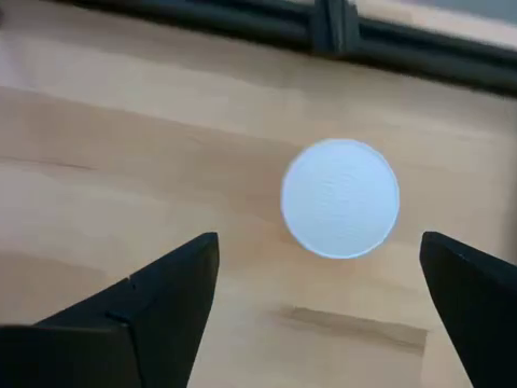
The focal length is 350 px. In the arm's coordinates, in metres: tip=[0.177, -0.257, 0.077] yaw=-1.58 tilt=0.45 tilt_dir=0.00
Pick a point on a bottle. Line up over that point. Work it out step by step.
Bottle: at (339, 198)
Going straight down, the gripper lands at: (319, 246)
Gap right in the image ≈ 0.009 m
Gap up in the image ≈ 0.018 m
Image right, in the arm's axes = (cos(yaw), sin(yaw)) = (cos(-1.58), sin(-1.58)) = (-0.009, -1.000)
Image up, in the arm's axes = (-sin(yaw), cos(yaw)) = (1.000, -0.009)
Move = gap right × image right + gap up × image up = 0.009 × (-0.009, -1.000) + 0.018 × (1.000, -0.009) = (0.018, -0.009) m
Target = tip + move = (0.177, -0.257) + (0.018, -0.009) = (0.195, -0.266) m
Distance to move = √(0.018² + (-0.009)²) = 0.02012 m
Lined up already (within 0.02 m)? 0.02012 ≥ 0.02, so no
